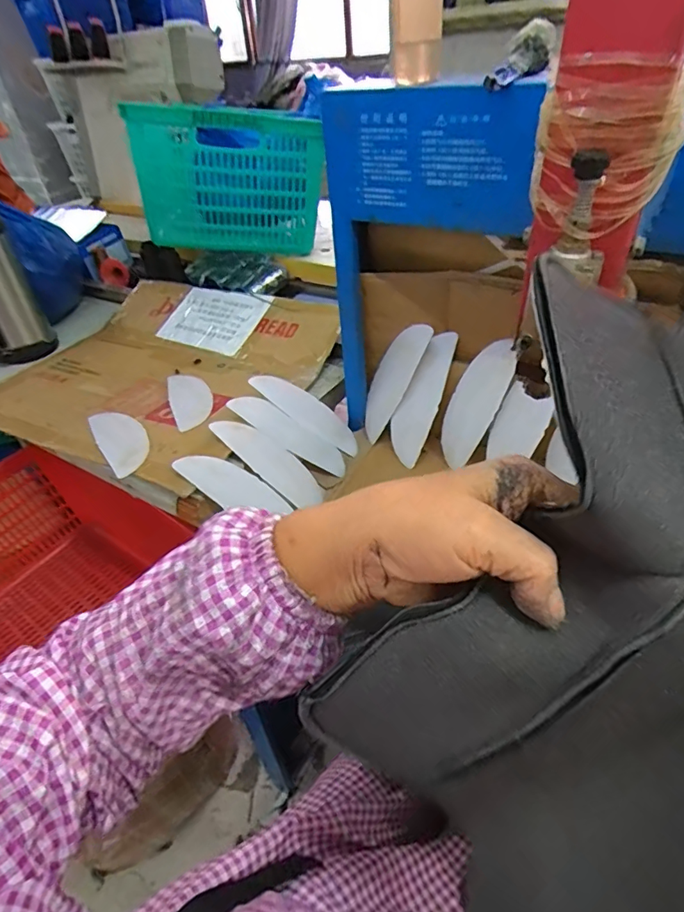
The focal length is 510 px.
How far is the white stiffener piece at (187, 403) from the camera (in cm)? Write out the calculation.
Edges: (184, 375), (184, 432)
True size ≈ 9.3 cm
Size in pixels = 432 - 375 = 57 px
Distance from the camera = focal length × true size / size in pixels = 510 × 9.3 / 57 = 83.2 cm
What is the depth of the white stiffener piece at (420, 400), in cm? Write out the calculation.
Edges: (448, 331), (397, 458)
True size ≈ 19.8 cm
Size in pixels = √((448 - 397)² + (458 - 331)²) = 137 px
Distance from the camera = focal length × true size / size in pixels = 510 × 19.8 / 137 = 73.7 cm
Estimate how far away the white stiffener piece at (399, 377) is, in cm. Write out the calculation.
Edges: (424, 324), (367, 438)
True size ≈ 19.1 cm
Size in pixels = √((424 - 367)² + (438 - 324)²) = 127 px
Distance from the camera = focal length × true size / size in pixels = 510 × 19.1 / 127 = 76.7 cm
